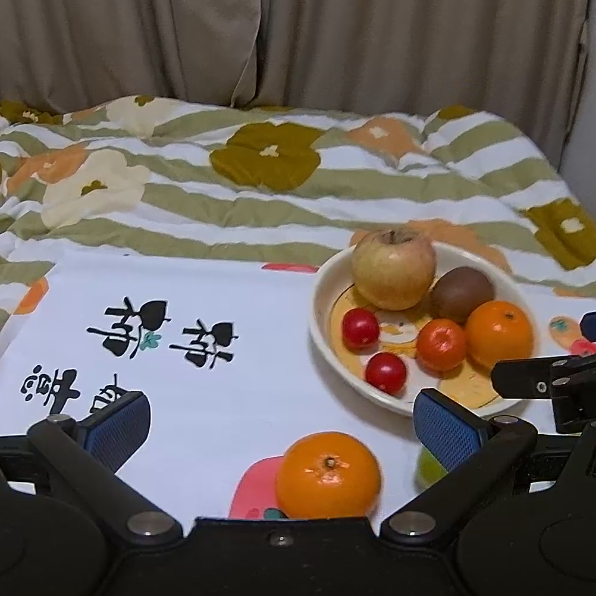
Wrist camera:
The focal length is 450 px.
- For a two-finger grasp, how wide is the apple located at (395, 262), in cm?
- It's about 6.8cm across.
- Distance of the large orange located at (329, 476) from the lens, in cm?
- The large orange located at (329, 476) sits about 22.0cm away.
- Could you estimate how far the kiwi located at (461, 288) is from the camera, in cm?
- About 34.9cm from the camera.
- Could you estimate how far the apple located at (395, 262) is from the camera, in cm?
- Roughly 33.7cm from the viewpoint.
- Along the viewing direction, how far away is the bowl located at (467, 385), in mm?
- About 314mm from the camera.
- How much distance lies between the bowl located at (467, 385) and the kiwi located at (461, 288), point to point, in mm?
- Close to 83mm.
